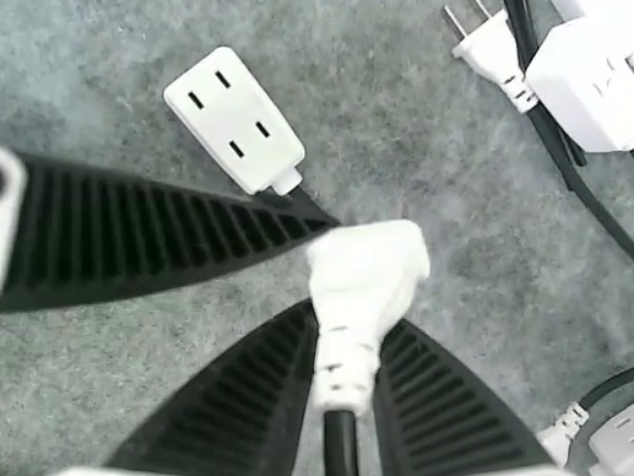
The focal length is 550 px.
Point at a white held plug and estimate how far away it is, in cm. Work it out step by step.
Position in the image: (362, 275)
Opposite edges: (366, 224), (372, 396)
Size in the image = √((372 − 366)² + (396 − 224)²) = 172 px
Actual size ≈ 3.4 cm
Depth = focal length × actual size / size in the image = 550 × 3.4 / 172 = 10.9 cm
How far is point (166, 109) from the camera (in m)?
0.211
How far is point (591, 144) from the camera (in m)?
0.221
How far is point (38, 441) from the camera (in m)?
0.223
